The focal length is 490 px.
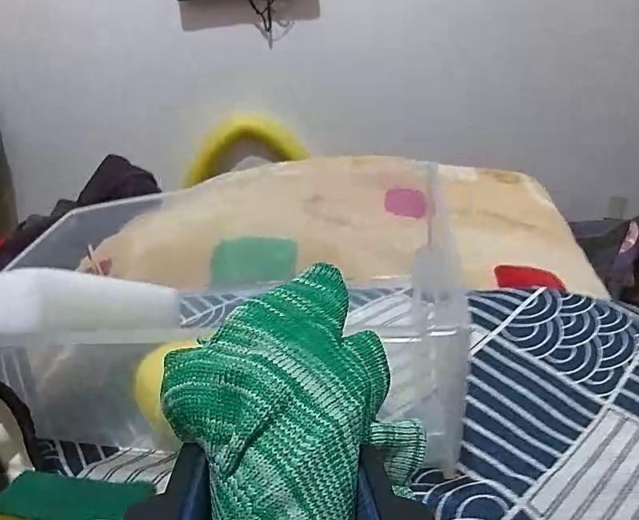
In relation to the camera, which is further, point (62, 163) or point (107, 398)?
point (62, 163)

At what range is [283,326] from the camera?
11.9 cm

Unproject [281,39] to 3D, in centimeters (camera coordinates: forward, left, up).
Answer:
(139.5, 10.2, 67.3)

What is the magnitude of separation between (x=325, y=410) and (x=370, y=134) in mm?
1491

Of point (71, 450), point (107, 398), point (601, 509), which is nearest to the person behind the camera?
point (601, 509)

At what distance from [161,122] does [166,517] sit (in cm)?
160.0

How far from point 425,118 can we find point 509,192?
2.573 ft

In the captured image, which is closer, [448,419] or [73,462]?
[448,419]

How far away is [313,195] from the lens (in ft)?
2.418

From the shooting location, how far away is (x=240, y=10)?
1.352 m

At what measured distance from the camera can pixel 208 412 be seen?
0.344 ft

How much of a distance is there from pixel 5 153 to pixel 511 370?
6.160 feet

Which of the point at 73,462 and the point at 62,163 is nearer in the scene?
the point at 73,462

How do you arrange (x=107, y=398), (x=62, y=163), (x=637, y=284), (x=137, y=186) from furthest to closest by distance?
1. (x=62, y=163)
2. (x=637, y=284)
3. (x=137, y=186)
4. (x=107, y=398)

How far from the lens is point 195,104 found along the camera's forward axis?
4.898 feet

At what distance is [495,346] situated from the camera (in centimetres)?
24.4

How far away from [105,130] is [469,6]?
122.3cm

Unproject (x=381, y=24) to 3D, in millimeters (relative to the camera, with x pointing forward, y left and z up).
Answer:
(1360, -194, 712)

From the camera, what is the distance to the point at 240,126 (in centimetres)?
149.8

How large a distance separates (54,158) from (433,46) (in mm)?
1317

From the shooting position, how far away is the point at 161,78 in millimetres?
1452

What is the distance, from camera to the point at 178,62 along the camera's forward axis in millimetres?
1429

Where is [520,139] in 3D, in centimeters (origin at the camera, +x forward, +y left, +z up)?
(149.6, -65.4, 41.0)
